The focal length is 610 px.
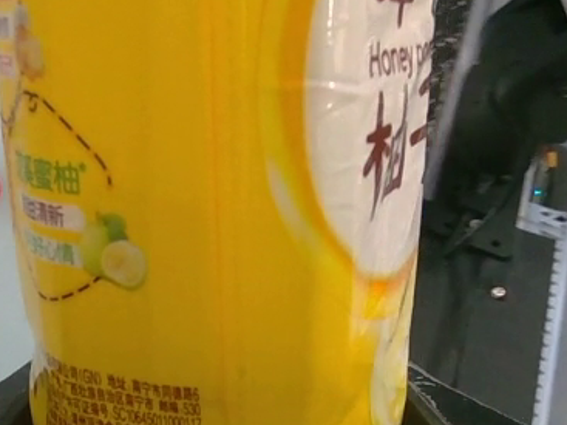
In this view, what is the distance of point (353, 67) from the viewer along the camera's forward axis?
7.0 cm

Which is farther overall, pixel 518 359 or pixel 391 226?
pixel 518 359

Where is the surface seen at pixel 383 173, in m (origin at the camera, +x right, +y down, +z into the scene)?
(0.012, -0.005, 0.076)

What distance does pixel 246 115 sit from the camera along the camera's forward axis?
6.6cm

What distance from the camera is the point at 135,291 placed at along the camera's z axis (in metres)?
0.069

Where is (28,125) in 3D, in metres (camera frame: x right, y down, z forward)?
(-0.030, -0.010, 0.069)

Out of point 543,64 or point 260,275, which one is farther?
point 543,64

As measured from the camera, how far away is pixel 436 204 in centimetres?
50.2

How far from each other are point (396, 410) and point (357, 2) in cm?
5.9

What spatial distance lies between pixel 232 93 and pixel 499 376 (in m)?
0.426

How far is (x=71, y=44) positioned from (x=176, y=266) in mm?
27

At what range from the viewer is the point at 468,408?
96 millimetres

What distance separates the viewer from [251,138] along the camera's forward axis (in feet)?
0.217

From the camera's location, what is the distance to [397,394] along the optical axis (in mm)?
92

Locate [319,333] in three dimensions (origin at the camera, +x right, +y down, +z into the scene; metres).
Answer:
(0.004, 0.015, 0.073)

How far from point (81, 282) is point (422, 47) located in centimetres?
5.1

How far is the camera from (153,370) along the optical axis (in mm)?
71

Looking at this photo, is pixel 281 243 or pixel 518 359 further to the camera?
pixel 518 359

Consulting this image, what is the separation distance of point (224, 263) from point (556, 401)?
1.444 ft

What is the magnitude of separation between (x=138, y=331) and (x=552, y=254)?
492mm

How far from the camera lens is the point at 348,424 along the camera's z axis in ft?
0.262
